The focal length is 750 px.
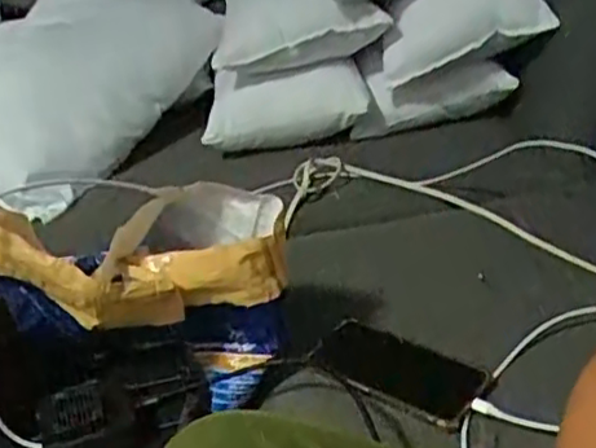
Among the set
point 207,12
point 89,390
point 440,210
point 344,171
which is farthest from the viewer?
point 207,12

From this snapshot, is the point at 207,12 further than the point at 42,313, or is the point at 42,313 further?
the point at 207,12

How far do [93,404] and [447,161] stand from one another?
28.33 inches

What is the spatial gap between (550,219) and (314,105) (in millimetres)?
371

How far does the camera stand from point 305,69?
3.630 feet

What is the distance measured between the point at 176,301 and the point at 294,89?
0.509m

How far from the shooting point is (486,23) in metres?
1.067

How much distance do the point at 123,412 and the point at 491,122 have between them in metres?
0.756

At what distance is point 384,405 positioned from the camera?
70.4 cm

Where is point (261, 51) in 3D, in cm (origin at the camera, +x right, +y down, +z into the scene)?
(-5.1, -24.4, 106.7)

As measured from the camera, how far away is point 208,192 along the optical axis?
69.5cm

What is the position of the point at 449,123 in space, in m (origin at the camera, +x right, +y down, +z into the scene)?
(0.235, -0.156, 1.172)

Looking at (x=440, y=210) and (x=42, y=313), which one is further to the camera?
(x=440, y=210)

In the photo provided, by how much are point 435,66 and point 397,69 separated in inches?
2.21

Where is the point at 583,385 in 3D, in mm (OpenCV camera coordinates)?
(144, 81, 378)

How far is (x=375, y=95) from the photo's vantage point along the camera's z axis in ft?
3.729

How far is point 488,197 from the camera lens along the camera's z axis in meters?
0.984

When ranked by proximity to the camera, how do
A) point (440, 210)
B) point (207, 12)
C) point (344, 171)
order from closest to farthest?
1. point (440, 210)
2. point (344, 171)
3. point (207, 12)

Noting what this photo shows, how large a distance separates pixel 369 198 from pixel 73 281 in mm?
495

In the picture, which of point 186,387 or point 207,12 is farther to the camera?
point 207,12

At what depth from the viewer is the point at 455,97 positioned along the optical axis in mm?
1152

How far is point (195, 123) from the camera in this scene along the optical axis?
1.300 meters

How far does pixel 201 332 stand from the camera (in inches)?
28.63
